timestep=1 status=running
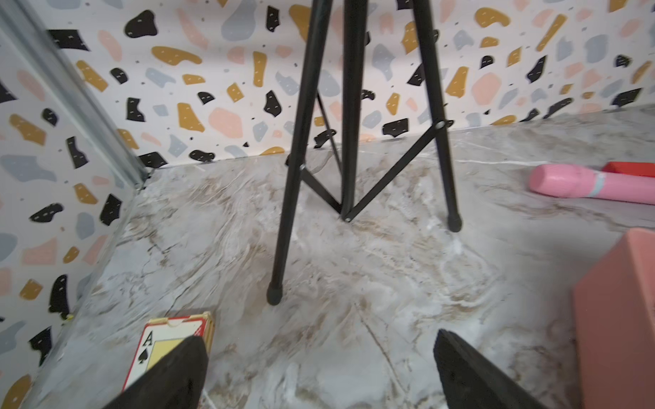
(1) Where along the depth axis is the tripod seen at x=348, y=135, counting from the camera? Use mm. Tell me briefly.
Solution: Approximately 234 mm.
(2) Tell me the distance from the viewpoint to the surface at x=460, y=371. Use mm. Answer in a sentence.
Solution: I'd estimate 78 mm.
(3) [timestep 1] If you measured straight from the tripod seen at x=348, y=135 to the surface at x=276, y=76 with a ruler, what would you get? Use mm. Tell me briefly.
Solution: Approximately 240 mm.
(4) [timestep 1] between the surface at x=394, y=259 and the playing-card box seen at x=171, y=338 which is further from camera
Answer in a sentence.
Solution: It would be the surface at x=394, y=259.
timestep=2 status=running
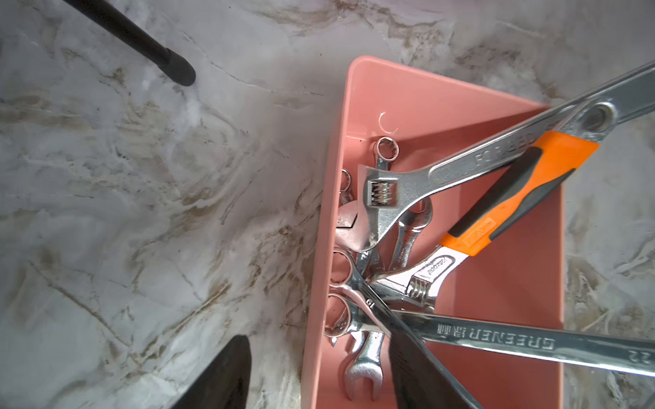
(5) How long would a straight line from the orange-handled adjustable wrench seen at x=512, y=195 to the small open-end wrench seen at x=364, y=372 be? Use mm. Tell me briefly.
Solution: About 165 mm.
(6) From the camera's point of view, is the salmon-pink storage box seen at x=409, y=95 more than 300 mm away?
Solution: no
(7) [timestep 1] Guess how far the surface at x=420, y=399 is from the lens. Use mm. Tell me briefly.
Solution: Depth: 209 mm.
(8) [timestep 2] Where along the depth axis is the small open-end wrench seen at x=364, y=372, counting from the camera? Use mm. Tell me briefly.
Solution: Around 197 mm.
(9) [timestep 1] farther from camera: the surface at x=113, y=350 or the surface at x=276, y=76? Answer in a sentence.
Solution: The more distant is the surface at x=276, y=76.
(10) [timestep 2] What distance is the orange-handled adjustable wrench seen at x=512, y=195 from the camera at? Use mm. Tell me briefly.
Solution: Somewhere near 135 mm.
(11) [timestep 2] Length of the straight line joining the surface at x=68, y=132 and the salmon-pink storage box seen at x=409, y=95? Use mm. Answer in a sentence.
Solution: They're about 245 mm apart.
